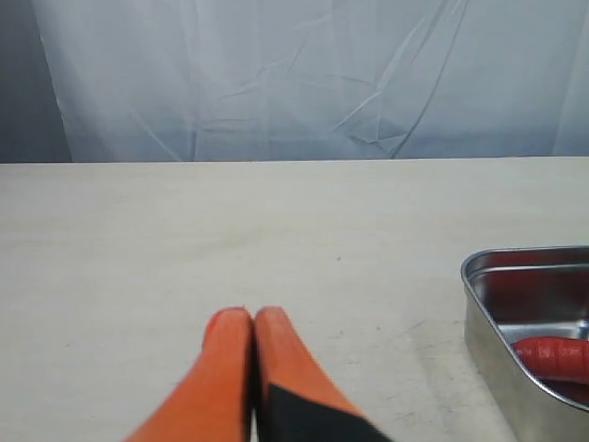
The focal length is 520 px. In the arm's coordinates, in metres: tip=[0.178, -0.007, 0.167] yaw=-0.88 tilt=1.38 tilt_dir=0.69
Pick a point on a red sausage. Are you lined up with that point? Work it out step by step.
Red sausage: pixel (551, 356)
Spot straight below the gripper: below the picture
Offset right in the picture ≈ 0.201 m
Offset up in the picture ≈ 0.161 m
Picture right, in the arm's axes = (cos(yaw), sin(yaw)) = (cos(-0.88), sin(-0.88)) = (0.637, -0.771)
Picture up, in the arm's axes = (-sin(yaw), cos(yaw)) = (0.771, 0.637)
Move = offset right × picture right + offset up × picture up = 0.201 × (0.637, -0.771) + 0.161 × (0.771, 0.637) = (0.252, -0.052) m
Goal = tip + move = (0.178, -0.007) + (0.252, -0.052) = (0.430, -0.059) m
Distance to move = √(0.252² + (-0.052)²) = 0.257 m
Lined up (within 0.02 m)? 0.257 ≥ 0.02, so no
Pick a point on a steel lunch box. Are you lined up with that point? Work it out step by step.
Steel lunch box: pixel (505, 345)
Spot straight below the gripper: below the picture
Offset right in the picture ≈ 0.144 m
Offset up in the picture ≈ 0.127 m
Picture right, in the arm's axes = (cos(yaw), sin(yaw)) = (cos(-0.88), sin(-0.88)) = (0.637, -0.771)
Picture up, in the arm's axes = (-sin(yaw), cos(yaw)) = (0.771, 0.637)
Move = offset right × picture right + offset up × picture up = 0.144 × (0.637, -0.771) + 0.127 × (0.771, 0.637) = (0.190, -0.030) m
Goal = tip + move = (0.178, -0.007) + (0.190, -0.030) = (0.368, -0.037) m
Distance to move = √(0.190² + (-0.030)²) = 0.192 m
Lined up (within 0.02 m)? 0.192 ≥ 0.02, so no
